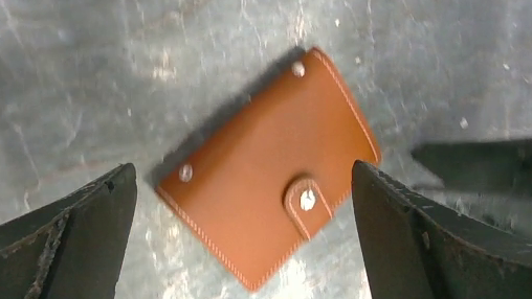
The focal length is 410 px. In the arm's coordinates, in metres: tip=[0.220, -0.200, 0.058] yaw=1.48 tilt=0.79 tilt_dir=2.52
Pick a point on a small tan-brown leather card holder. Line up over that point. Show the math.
Small tan-brown leather card holder: at (268, 181)
Where the gripper would land: (199, 148)
Error right in the picture ≈ 0.031 m
Error up in the picture ≈ -0.017 m
Picture right, in the arm's axes = (cos(yaw), sin(yaw)) = (cos(1.48), sin(1.48)) = (0.091, 0.996)
Picture up, in the arm's axes = (-sin(yaw), cos(yaw)) = (-0.996, 0.091)
Move = error right × picture right + error up × picture up = 0.031 × (0.091, 0.996) + (-0.017) × (-0.996, 0.091) = (0.020, 0.029) m
Goal = tip + move = (0.220, -0.200) + (0.020, 0.029) = (0.240, -0.171) m
Length of the move = √(0.020² + 0.029²) = 0.035 m
Lined up before moving (within 0.02 m)? 0.035 ≥ 0.02, so no
